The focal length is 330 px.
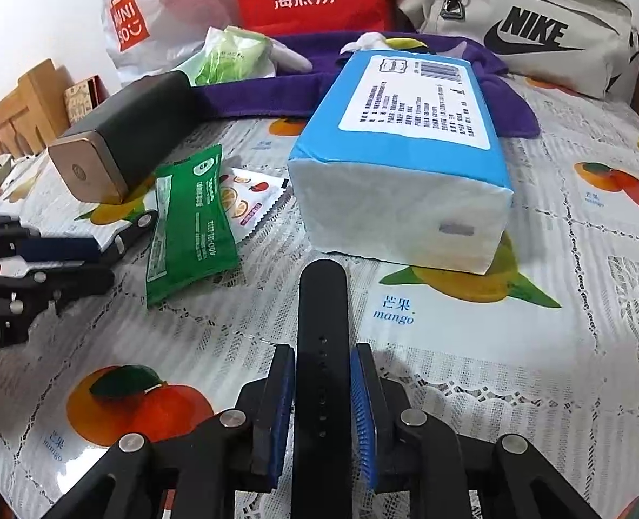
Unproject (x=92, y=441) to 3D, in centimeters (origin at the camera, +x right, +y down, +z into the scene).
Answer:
(-10.3, 8.1, 10.7)

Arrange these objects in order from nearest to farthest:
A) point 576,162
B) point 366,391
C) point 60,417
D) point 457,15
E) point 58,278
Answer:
1. point 366,391
2. point 60,417
3. point 58,278
4. point 576,162
5. point 457,15

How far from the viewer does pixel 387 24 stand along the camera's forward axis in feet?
1.254

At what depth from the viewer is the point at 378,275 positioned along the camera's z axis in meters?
0.150

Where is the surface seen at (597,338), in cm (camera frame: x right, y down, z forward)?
(12.9, 3.5, 11.1)

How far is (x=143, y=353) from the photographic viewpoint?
0.137 m

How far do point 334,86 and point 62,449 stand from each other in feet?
0.770

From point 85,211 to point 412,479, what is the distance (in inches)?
11.36

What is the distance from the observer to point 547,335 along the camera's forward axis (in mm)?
118

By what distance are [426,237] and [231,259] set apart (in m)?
0.090

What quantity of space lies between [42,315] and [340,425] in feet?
0.643

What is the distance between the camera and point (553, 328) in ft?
0.392

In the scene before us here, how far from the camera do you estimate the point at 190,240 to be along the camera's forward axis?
0.170 meters

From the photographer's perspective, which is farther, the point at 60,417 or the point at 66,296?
the point at 66,296

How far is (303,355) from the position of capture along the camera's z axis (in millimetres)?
124

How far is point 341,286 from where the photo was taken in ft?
0.472

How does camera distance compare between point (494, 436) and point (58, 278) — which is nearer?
point (494, 436)

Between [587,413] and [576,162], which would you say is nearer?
[587,413]

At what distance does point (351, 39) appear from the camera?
37.4 cm

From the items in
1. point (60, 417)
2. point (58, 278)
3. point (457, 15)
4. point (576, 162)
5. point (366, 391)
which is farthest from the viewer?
point (457, 15)

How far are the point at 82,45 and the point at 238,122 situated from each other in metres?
0.819

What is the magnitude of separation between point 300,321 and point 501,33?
16.93 inches

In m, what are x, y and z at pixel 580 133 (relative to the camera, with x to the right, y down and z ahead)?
(0.254, -0.126, 0.233)
